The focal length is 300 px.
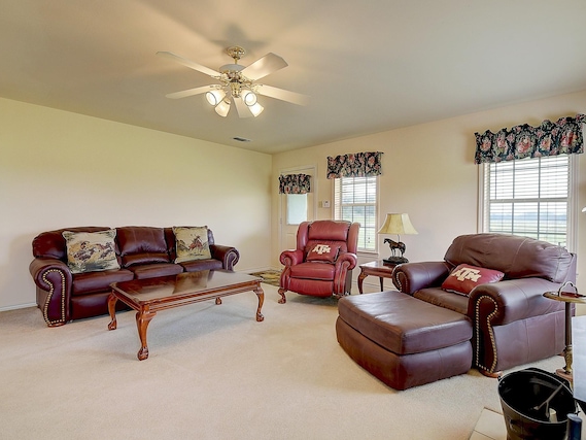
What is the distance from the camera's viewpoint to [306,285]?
3.79 metres

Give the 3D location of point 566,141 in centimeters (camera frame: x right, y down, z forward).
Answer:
(276, -79, 291)

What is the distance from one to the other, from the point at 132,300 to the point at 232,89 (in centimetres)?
195

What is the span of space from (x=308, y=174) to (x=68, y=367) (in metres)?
4.36

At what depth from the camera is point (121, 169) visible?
14.9 feet

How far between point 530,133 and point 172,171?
4938mm

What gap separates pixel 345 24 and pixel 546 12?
1245mm

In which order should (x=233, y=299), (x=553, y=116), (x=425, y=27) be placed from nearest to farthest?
(x=425, y=27)
(x=553, y=116)
(x=233, y=299)

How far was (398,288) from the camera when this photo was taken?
292 centimetres

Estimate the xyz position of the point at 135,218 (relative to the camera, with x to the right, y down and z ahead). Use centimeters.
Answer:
(-238, -1, 469)

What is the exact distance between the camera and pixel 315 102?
3425 mm

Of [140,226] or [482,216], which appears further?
[140,226]

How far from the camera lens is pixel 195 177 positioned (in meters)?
5.33

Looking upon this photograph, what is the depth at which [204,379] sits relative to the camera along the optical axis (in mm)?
2143

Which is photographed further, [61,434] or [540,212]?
[540,212]

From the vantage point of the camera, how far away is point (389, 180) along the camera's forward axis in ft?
14.8

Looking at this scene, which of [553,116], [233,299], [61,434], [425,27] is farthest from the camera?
[233,299]

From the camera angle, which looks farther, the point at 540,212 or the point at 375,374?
the point at 540,212

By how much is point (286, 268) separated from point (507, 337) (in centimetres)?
251

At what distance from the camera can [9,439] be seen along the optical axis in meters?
1.61

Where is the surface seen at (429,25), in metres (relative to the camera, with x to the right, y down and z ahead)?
(0.92, -1.30, 1.98)

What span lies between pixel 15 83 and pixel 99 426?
3361 mm

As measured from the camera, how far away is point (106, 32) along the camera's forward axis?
7.20ft
